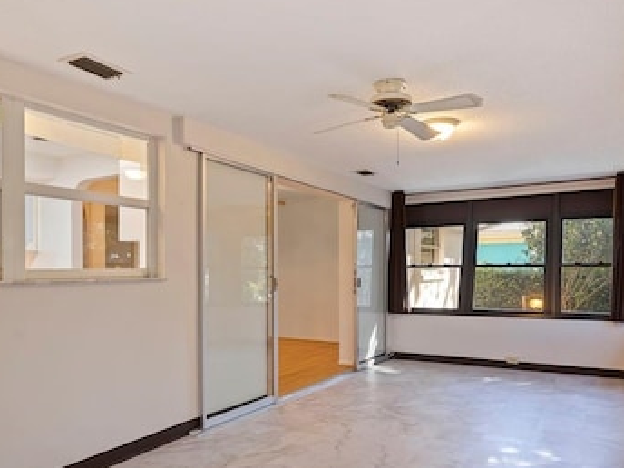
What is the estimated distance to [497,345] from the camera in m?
6.53

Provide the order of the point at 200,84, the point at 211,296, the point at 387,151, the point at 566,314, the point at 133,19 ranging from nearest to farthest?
1. the point at 133,19
2. the point at 200,84
3. the point at 211,296
4. the point at 387,151
5. the point at 566,314

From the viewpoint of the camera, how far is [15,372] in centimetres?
277

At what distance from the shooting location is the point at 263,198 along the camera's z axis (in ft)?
15.8

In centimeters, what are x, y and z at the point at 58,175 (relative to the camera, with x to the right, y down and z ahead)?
(-155, -35, 320)

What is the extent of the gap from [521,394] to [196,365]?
3242 mm

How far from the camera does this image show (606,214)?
6104 mm

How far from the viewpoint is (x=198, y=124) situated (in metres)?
4.01

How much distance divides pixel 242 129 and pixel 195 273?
1213mm

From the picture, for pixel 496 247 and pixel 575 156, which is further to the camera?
pixel 496 247

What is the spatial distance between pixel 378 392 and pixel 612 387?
251 cm

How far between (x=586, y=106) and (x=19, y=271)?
3.69m

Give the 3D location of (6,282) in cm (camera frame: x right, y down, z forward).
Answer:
(-164, 26, 277)

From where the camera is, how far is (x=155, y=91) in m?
3.36

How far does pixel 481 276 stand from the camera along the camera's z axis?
6.87m

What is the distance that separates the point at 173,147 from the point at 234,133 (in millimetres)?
627

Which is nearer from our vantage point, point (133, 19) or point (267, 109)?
point (133, 19)

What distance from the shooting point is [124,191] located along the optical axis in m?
3.65

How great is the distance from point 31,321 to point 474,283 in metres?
5.49

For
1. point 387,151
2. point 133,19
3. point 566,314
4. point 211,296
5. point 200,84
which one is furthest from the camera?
point 566,314

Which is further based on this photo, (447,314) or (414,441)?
(447,314)

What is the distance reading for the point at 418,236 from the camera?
24.3 ft

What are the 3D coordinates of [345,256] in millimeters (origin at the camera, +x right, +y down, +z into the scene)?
(431, 307, 6651)
